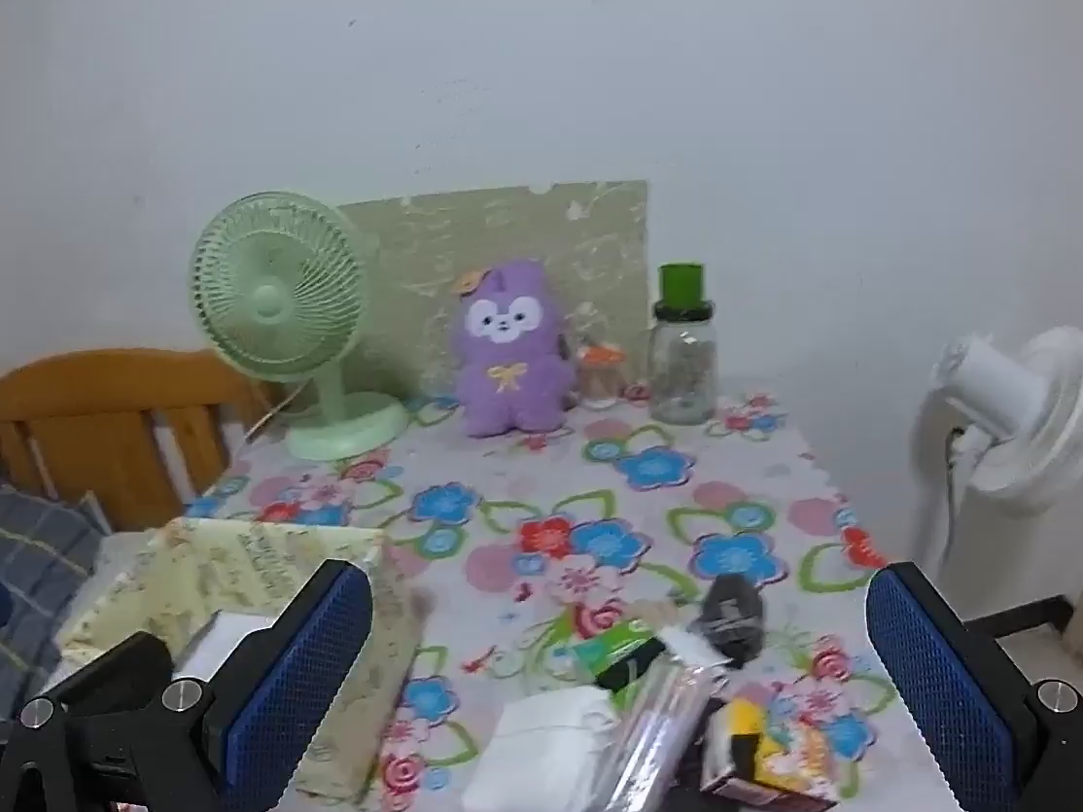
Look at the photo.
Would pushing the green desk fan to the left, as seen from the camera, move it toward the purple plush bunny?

no

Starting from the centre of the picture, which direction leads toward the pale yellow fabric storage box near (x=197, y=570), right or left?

left

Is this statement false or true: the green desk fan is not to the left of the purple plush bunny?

false

